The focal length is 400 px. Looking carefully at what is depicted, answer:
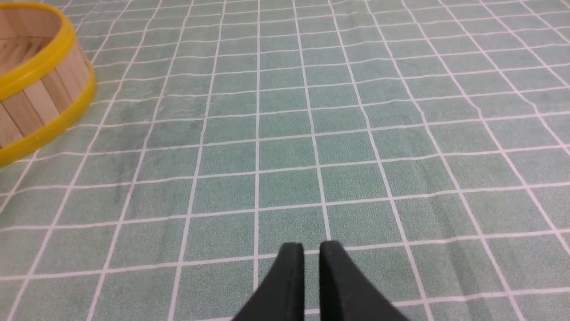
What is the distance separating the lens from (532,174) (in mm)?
261

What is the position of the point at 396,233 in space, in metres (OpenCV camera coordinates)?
(0.065, 0.040, 0.238)

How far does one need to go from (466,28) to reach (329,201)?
267 millimetres

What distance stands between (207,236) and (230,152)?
0.077m

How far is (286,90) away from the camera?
35.8cm

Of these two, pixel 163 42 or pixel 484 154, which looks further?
pixel 163 42

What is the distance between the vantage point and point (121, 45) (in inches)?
17.66

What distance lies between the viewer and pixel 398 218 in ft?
0.808

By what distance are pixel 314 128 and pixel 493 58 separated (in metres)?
0.185

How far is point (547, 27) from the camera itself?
39.7cm

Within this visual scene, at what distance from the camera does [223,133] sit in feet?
1.053

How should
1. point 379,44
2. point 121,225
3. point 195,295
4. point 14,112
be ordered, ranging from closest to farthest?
point 195,295, point 121,225, point 14,112, point 379,44

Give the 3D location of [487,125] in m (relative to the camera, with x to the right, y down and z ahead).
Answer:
(0.149, -0.029, 0.299)

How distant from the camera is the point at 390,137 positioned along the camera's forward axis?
0.300m

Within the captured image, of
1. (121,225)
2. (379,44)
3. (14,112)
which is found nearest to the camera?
(121,225)

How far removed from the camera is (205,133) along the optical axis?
1.063 ft

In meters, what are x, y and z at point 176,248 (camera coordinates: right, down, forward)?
(-0.066, 0.050, 0.246)

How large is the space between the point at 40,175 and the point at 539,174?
35.0 cm

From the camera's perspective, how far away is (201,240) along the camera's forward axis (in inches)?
9.75

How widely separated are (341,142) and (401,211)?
0.074 m

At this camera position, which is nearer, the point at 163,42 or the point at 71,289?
the point at 71,289

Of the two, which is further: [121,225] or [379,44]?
[379,44]

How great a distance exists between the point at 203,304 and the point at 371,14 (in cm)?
36.4
